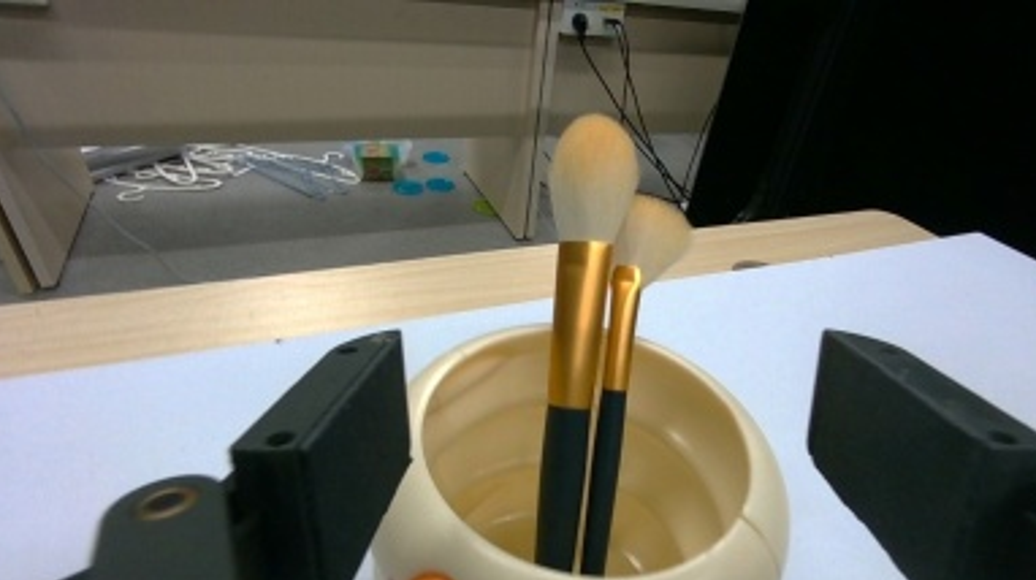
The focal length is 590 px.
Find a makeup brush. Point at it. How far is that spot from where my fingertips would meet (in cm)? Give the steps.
Where the fingertips would meet: pixel (613, 364), depth ~ 11.4 cm
Makeup brush: pixel (595, 174), depth ~ 15.7 cm
Ahead = object depth - fingertip depth = 15.7 - 11.4 = 4.3 cm
Right of the fingertips ~ -0.1 cm
Down from the fingertips ~ -4.8 cm
Distance = sqrt(ahead**2 + right**2 + down**2) = sqrt(4.3**2 + (-0.1)**2 + (-4.8)**2) = 6.4 cm
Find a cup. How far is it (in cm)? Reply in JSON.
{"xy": [682, 475], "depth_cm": 17.7}
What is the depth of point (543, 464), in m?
0.163
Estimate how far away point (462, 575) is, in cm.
11.2
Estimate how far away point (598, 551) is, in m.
0.161
